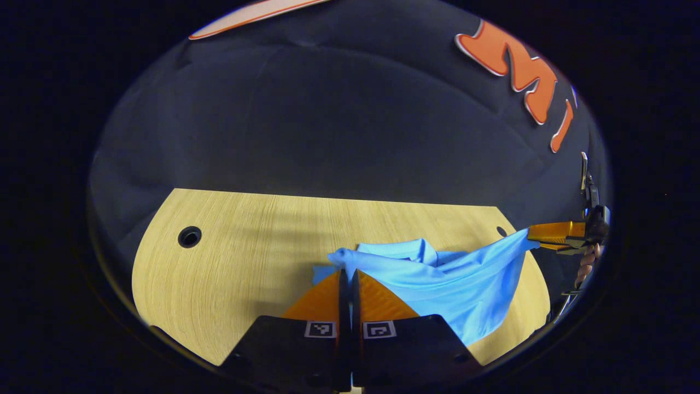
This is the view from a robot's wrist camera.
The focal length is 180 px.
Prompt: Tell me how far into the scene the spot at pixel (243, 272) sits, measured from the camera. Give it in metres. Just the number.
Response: 0.217

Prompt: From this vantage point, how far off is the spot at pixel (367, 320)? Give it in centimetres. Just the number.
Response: 7.3

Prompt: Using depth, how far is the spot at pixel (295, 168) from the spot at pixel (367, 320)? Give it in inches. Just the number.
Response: 11.8

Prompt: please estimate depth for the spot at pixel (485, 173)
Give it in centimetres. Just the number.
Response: 38.4

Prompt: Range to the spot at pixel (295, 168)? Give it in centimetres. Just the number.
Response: 31.1

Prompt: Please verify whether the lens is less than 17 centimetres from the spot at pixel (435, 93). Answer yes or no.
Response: no

